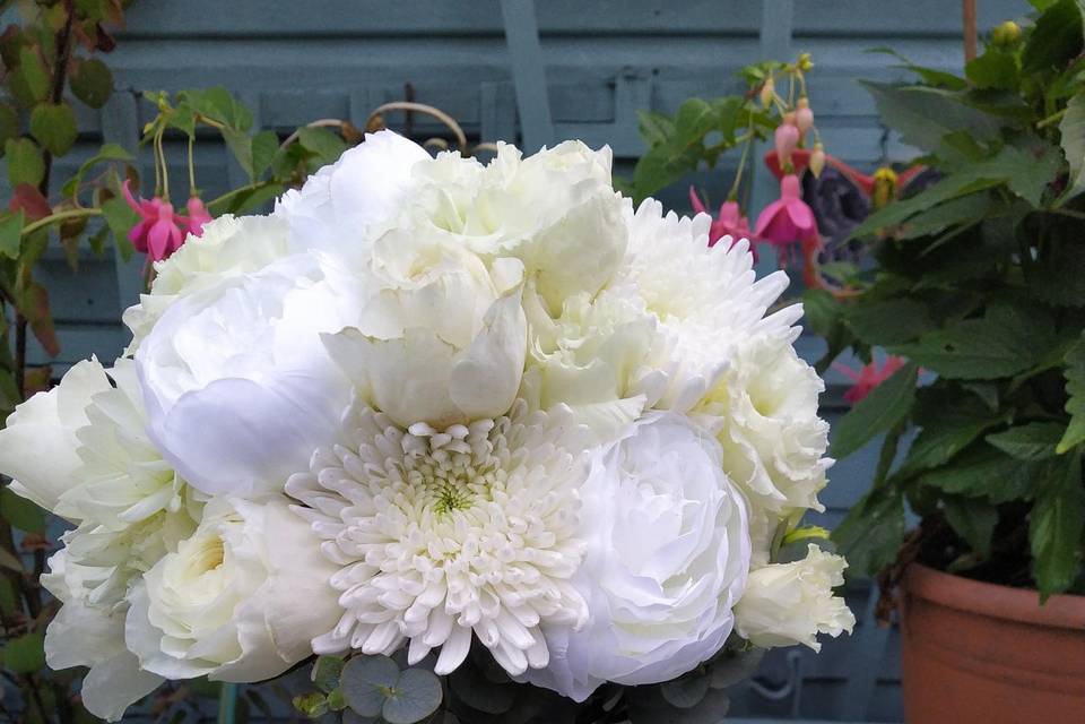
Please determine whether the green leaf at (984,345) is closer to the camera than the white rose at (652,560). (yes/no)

No

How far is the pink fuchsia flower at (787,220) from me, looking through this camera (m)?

About 0.731 m

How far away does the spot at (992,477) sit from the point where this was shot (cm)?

About 67.5 cm

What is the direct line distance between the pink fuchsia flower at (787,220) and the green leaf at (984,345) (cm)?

About 13.1 cm

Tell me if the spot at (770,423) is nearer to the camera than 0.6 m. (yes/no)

Yes

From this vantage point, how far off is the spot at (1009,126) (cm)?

About 70.3 cm

